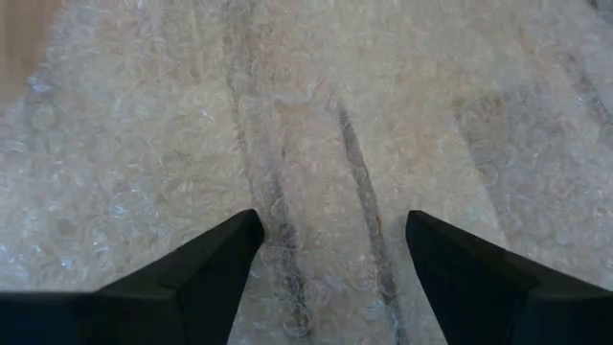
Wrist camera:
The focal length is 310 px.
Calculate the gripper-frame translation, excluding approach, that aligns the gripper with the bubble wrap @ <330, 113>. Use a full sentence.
To line the gripper up with the bubble wrap @ <330, 113>, it should move 0.1 cm to the left and 3.5 cm up.
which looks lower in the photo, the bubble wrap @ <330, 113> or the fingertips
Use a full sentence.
The fingertips are lower in the photo.
